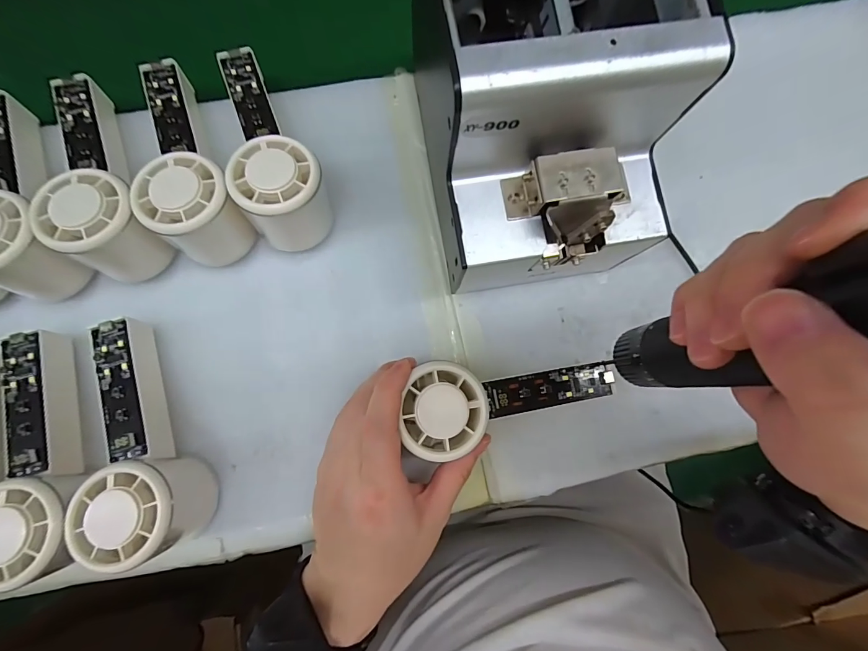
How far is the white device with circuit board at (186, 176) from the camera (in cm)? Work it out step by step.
Opposite edges: (139, 65), (228, 266)
True span ≈ 15.4 cm
Span in pixels = √((228 − 139)² + (266 − 65)²) = 220 px
Focal length ≈ 390 px
Depth = focal length × true span / span in pixels = 390 × 15.4 / 220 = 27.3 cm
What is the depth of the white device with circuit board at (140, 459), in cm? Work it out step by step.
Opposite edges: (141, 321), (108, 573)
True span ≈ 17.0 cm
Span in pixels = √((141 − 108)² + (573 − 321)²) = 254 px
Depth = focal length × true span / span in pixels = 390 × 17.0 / 254 = 26.1 cm
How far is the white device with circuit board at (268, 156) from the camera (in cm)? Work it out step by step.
Opposite edges: (216, 53), (325, 238)
True span ≈ 15.2 cm
Span in pixels = √((325 − 216)² + (238 − 53)²) = 215 px
Depth = focal length × true span / span in pixels = 390 × 15.2 / 215 = 27.6 cm
